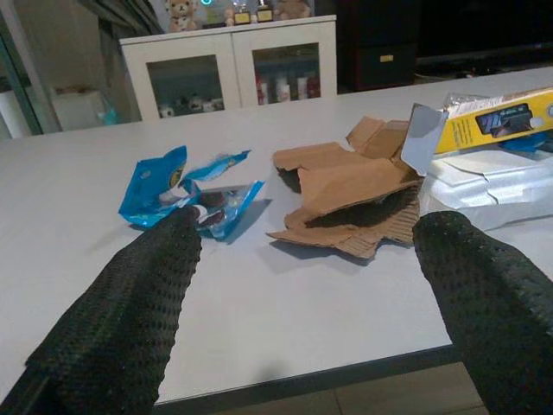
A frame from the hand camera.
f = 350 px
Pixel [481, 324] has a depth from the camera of 2.7 inches.
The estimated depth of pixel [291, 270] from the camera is 10.0 inches.
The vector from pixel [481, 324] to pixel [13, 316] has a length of 11.1 inches.
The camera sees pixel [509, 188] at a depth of 10.9 inches.
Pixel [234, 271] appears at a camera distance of 10.2 inches.
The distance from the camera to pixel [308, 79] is 52.0 inches.
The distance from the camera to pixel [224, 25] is 54.4 inches.
